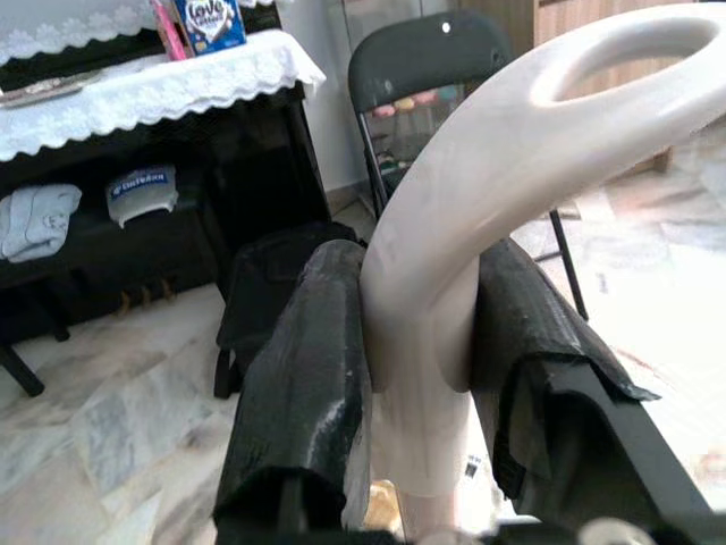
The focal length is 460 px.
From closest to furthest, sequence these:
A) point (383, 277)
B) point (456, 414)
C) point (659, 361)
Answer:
point (383, 277), point (456, 414), point (659, 361)

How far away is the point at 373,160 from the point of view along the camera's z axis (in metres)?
1.067

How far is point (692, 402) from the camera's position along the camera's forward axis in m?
0.901

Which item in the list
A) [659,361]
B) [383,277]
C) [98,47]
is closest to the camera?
[383,277]

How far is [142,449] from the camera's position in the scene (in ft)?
3.502

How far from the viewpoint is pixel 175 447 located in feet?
3.451

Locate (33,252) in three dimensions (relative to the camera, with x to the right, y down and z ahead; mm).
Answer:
(-767, -34, 1052)

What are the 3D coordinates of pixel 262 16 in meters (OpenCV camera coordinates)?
(-0.283, -0.696, 1.263)

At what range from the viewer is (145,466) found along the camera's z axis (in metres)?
1.028

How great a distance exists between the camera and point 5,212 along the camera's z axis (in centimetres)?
108.7

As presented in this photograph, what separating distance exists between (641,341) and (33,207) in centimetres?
145.9

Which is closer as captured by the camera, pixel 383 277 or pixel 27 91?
pixel 383 277

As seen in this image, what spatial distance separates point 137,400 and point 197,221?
0.503m

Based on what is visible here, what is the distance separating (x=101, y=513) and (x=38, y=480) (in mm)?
228

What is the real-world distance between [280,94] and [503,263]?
114.7 cm

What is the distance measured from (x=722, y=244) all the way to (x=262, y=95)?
1.275m

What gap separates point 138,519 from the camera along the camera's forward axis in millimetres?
927

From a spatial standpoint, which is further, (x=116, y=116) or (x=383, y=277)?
(x=116, y=116)

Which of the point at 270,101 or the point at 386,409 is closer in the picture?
the point at 386,409

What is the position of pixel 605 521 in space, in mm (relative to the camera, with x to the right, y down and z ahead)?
(37, 39, 70)

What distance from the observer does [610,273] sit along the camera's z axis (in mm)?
1229

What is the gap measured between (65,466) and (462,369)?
1.310 meters

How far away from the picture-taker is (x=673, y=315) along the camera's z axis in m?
1.071
